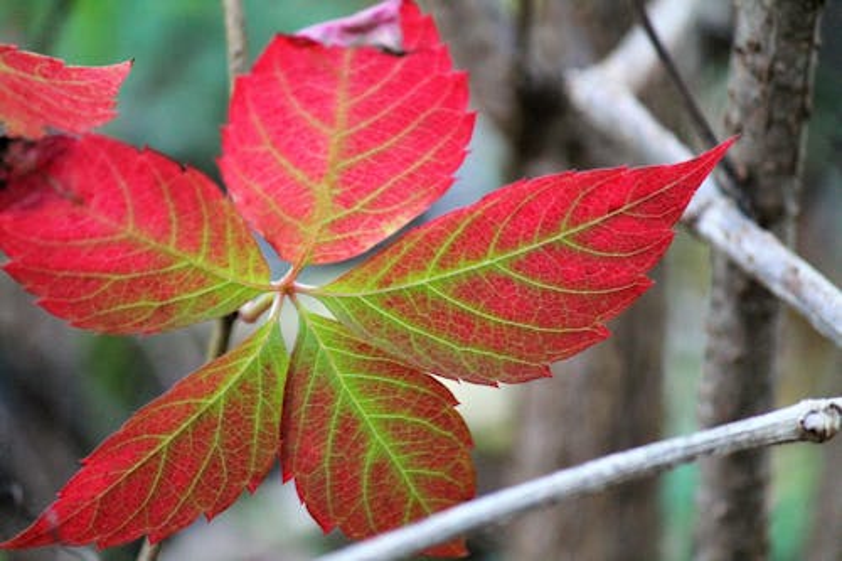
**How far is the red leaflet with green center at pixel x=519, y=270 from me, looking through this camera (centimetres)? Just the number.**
30.8

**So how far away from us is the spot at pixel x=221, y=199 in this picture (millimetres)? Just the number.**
301

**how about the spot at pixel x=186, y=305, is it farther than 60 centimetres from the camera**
Nope

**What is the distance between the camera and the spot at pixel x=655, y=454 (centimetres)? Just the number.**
27.7

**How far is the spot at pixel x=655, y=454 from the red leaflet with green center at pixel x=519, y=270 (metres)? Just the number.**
0.051

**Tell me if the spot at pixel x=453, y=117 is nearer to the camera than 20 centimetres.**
Nope

